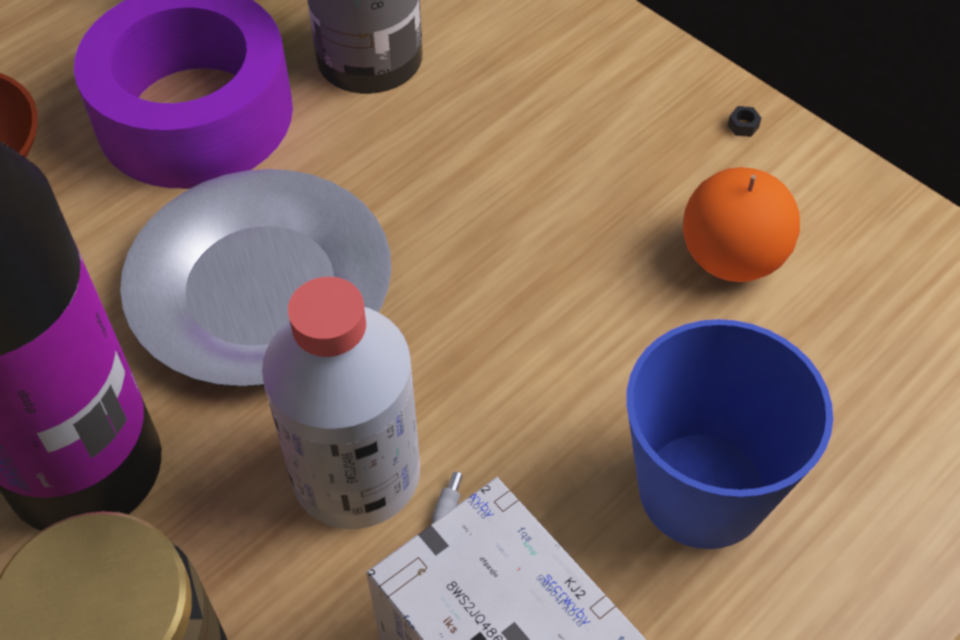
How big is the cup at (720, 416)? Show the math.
Actual size ≈ 9.9 cm
Endpoints: (642, 502), (790, 342)
Size in pixels = √((790 − 642)² + (502 − 342)²) = 218 px
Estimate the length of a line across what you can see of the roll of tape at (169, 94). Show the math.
Actual size ≈ 11.4 cm
Endpoints: (81, 94), (290, 94)
Size in pixels = 290 − 81 = 209 px
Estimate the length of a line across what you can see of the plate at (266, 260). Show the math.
Actual size ≈ 13.9 cm
Endpoints: (139, 340), (361, 201)
Size in pixels = √((361 − 139)² + (340 − 201)²) = 262 px
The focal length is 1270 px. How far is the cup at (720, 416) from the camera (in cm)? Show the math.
Distance = focal length × actual size / size in pixels = 1270 × 9.9 / 218 = 57.7 cm
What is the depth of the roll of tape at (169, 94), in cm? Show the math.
Distance = focal length × actual size / size in pixels = 1270 × 11.4 / 209 = 69.3 cm
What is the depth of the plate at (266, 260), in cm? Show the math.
Distance = focal length × actual size / size in pixels = 1270 × 13.9 / 262 = 67.4 cm
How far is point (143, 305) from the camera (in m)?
0.653
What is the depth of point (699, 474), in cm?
60.7
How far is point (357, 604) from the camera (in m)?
0.575
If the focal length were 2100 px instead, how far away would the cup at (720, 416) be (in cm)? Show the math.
Distance = focal length × actual size / size in pixels = 2100 × 9.9 / 218 = 95.4 cm
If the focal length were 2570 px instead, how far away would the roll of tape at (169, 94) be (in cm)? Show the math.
Distance = focal length × actual size / size in pixels = 2570 × 11.4 / 209 = 140.2 cm
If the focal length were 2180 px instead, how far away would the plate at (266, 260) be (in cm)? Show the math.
Distance = focal length × actual size / size in pixels = 2180 × 13.9 / 262 = 115.7 cm
